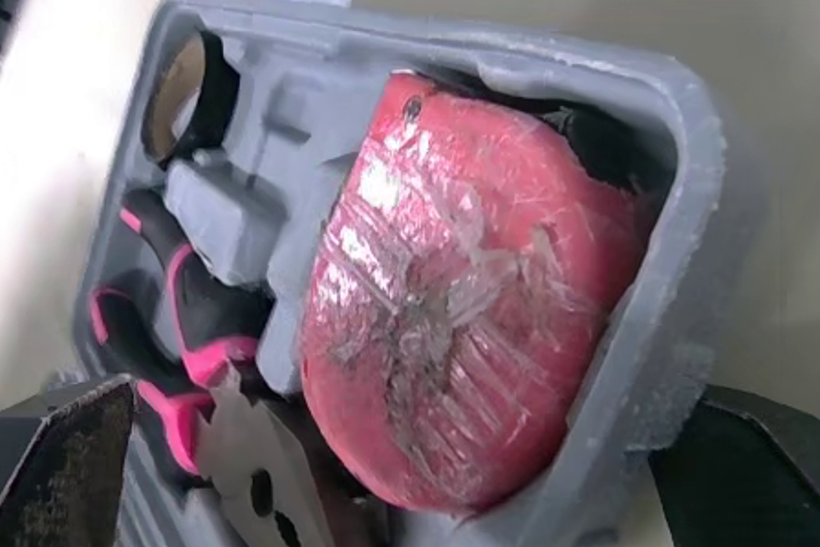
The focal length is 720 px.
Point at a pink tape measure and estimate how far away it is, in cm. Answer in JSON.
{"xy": [456, 299], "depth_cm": 9.0}
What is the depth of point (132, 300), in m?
0.224
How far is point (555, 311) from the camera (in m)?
0.080
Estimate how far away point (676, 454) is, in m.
0.085
